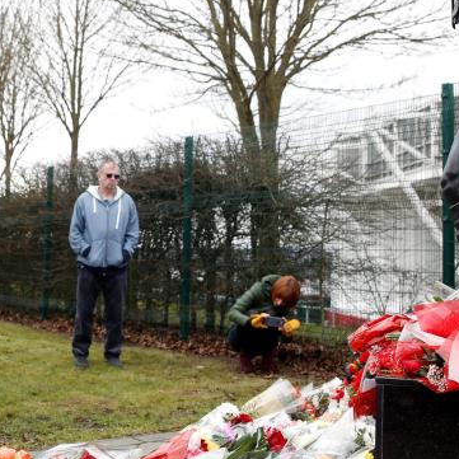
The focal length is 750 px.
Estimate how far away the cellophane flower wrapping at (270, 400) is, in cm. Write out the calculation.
Edges: (252, 417), (294, 386)
Actual span ~ 29.3 cm
Apparent span = sqrt((294 - 252)**2 + (417 - 386)**2) = 52 px
Depth = focal length * actual span / apparent span = 750 * 29.3 / 52 = 422.6 cm
